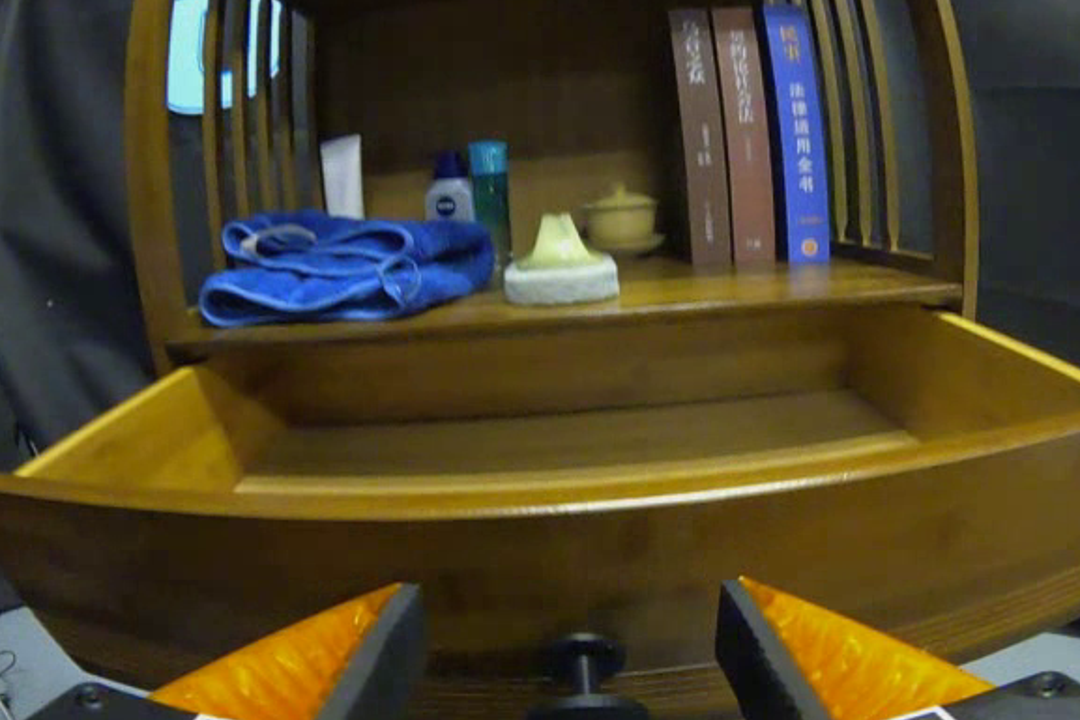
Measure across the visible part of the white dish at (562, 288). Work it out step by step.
Actual size ≈ 7.2 cm
Opposite edges: (502, 288), (615, 276)
Size in pixels = √((615 - 502)² + (288 - 276)²) = 114 px
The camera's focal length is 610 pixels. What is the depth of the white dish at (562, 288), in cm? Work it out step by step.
Distance from the camera = focal length × actual size / size in pixels = 610 × 7.2 / 114 = 38.5 cm
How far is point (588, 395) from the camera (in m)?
0.48
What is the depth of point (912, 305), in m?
0.37
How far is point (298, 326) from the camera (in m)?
0.36
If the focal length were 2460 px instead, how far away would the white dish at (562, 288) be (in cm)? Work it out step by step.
Distance from the camera = focal length × actual size / size in pixels = 2460 × 7.2 / 114 = 155.4 cm
